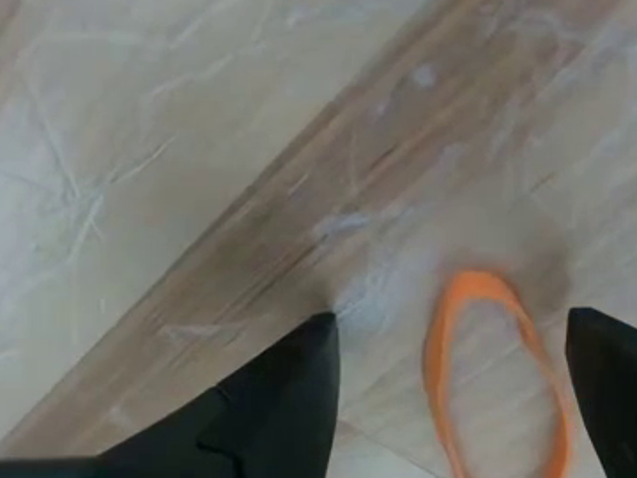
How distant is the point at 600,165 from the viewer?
3.76 inches

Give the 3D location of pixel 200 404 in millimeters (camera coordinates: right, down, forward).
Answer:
(-14, 20, 72)

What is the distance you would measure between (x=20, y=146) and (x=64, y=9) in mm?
22

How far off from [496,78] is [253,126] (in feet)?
0.128

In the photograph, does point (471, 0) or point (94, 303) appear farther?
point (94, 303)

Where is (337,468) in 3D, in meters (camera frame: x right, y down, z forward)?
(0.005, 0.052, 0.132)

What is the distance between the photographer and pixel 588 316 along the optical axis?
0.309 feet

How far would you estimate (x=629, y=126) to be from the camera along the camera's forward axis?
0.092 meters

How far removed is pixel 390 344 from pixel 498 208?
0.035 metres

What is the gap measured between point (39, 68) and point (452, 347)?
0.276 feet

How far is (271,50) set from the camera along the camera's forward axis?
8.5 centimetres

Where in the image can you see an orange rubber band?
(496, 402)

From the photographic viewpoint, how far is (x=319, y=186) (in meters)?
0.097

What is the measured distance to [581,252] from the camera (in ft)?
0.344

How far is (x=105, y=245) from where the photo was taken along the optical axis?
10.1cm

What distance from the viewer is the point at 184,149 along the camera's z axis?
0.093 meters

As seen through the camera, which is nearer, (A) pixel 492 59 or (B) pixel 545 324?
(A) pixel 492 59
